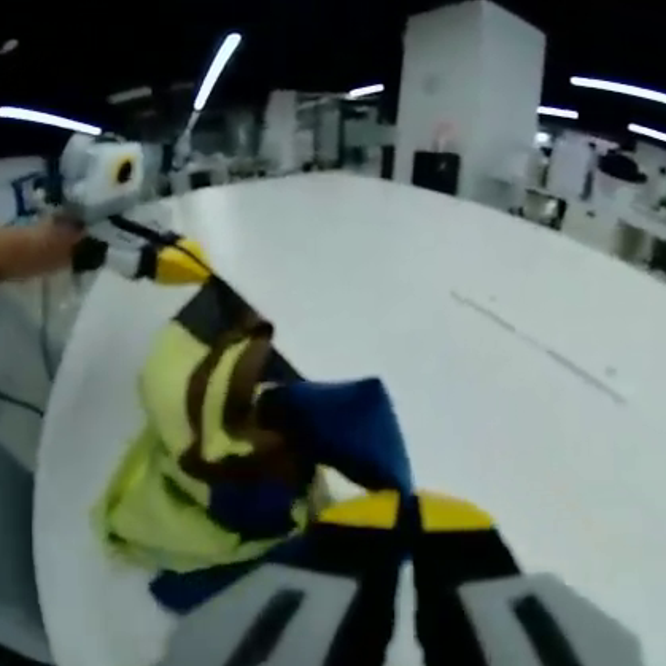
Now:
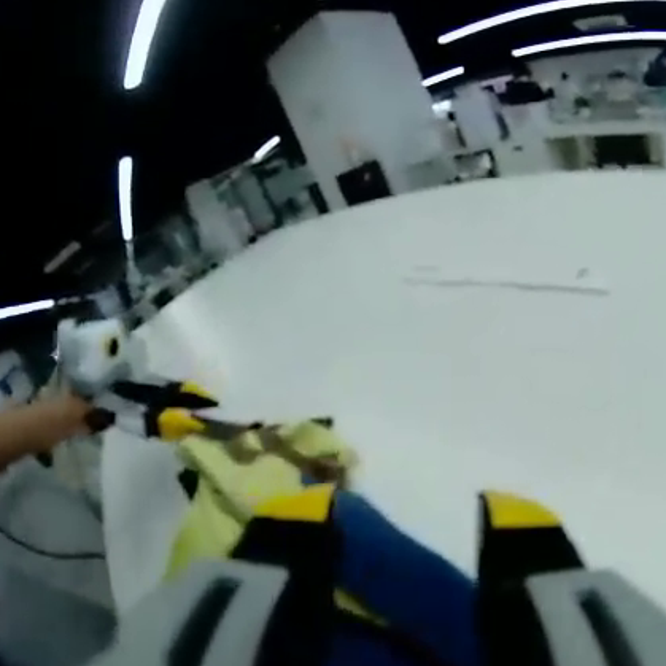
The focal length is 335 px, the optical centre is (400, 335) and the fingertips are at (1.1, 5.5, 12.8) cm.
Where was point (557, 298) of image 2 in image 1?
[576, 383]
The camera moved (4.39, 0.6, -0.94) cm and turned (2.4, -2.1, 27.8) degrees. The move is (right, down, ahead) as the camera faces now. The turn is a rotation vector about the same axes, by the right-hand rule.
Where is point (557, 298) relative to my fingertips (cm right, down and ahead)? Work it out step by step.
Same point in image 1: (576, 383)
Lens distortion: too large to triangulate
Depth ≈ 32.2 cm
Right of the camera ≈ 16.4 cm
Down from the camera ≈ -4.0 cm
Offset = (right, down, depth) − fingertips = (16.4, -4.0, 32.2) − (1.1, 5.5, 12.8) = (15.3, -9.5, 19.4) cm
Is that point where the fingertips would close? no
